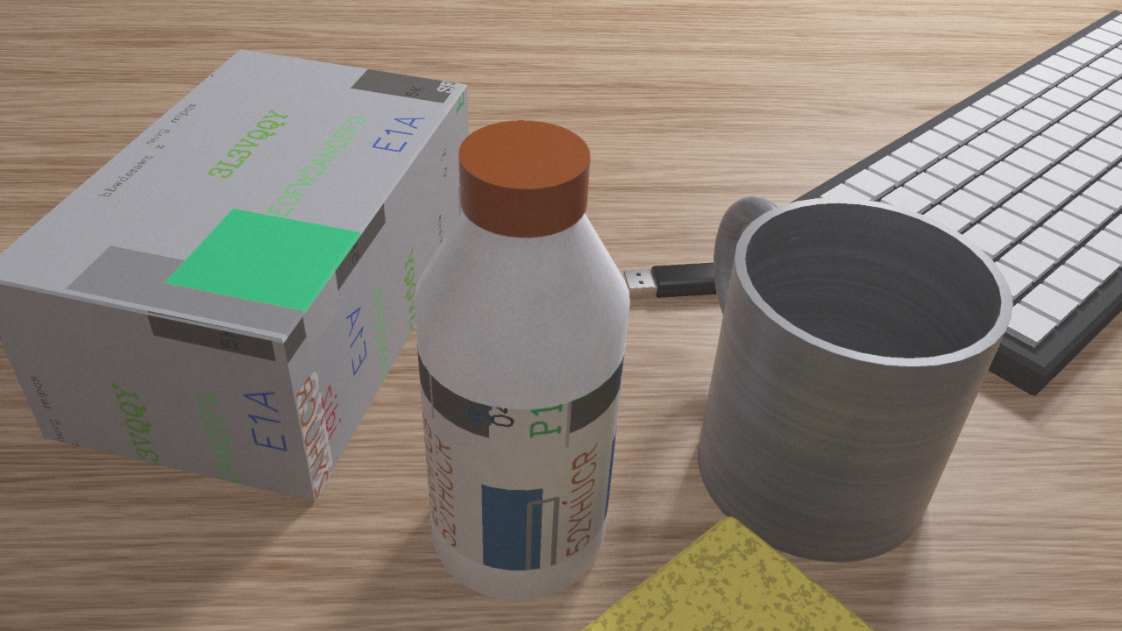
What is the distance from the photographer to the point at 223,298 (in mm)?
281

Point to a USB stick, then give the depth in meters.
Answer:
[671,280], 0.396 meters

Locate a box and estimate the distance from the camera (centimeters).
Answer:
(239, 271), 29.1 centimeters

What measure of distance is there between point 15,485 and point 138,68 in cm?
29.6

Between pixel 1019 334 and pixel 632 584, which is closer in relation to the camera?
pixel 632 584

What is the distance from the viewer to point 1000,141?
18.72 inches

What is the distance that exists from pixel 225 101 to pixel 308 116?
0.03 m

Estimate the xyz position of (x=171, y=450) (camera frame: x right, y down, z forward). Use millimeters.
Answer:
(-126, 44, 316)

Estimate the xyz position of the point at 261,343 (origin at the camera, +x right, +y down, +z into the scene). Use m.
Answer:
(-0.083, 0.008, 0.271)

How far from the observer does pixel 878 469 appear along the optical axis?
0.905 feet

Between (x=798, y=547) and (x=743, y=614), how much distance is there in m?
0.05

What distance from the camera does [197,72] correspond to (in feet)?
1.75

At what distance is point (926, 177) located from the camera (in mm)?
448

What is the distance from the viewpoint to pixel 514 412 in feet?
0.78

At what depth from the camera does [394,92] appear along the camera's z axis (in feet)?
1.24

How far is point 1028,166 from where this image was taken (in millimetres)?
459

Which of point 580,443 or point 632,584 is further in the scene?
point 632,584

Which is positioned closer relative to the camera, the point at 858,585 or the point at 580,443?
the point at 580,443

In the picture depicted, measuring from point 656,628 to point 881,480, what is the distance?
7.9cm
